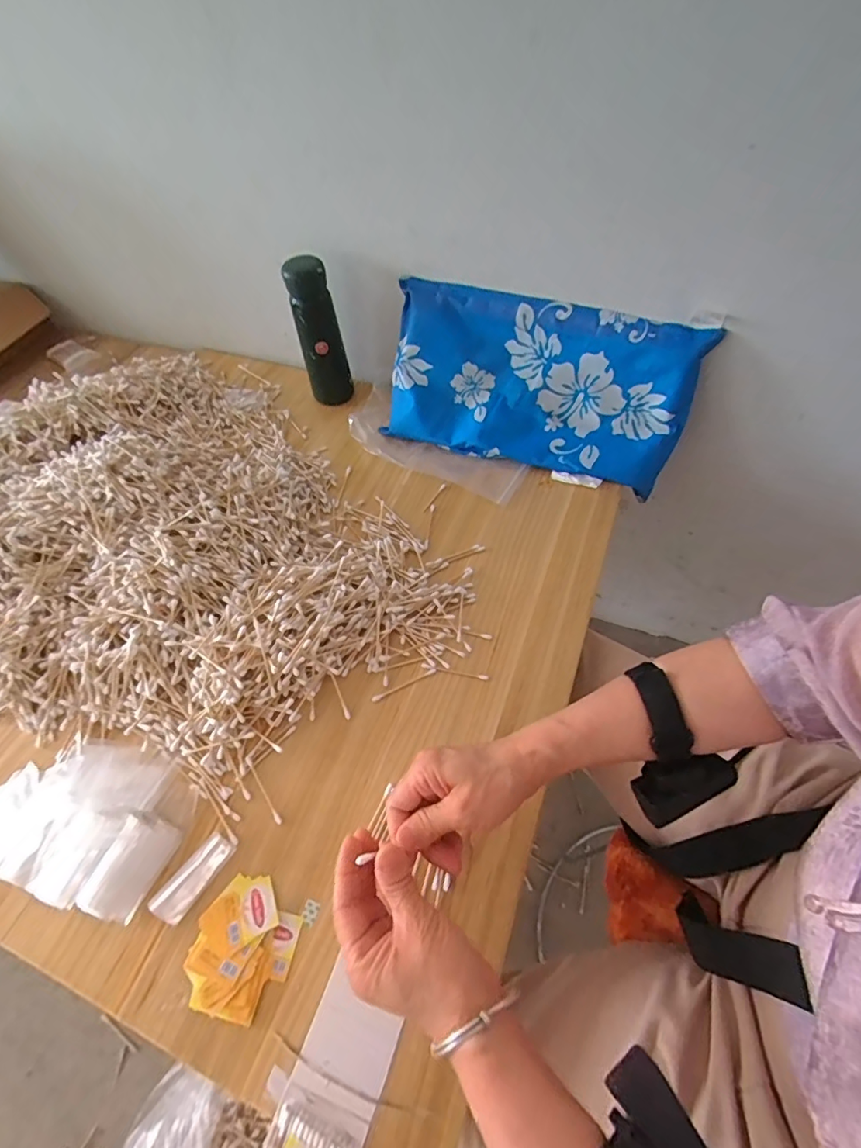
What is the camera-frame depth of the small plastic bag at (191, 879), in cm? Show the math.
Edge pixels: (226, 838), (158, 919)
Physical span across the line of sight ≈ 8.5 cm
Span in pixels = √((226 - 158)² + (919 - 838)²) = 106 px
Focal length ≈ 500 px
Distance from the camera = focal length × physical span / span in pixels = 500 × 8.5 / 106 = 40.1 cm
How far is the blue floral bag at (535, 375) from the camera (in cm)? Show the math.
Edge pixels: (394, 364), (688, 415)
Physical span across the line of sight ≈ 36.5 cm
Span in pixels = √((688 - 394)² + (415 - 364)²) = 298 px
Distance from the camera = focal length × physical span / span in pixels = 500 × 36.5 / 298 = 61.2 cm
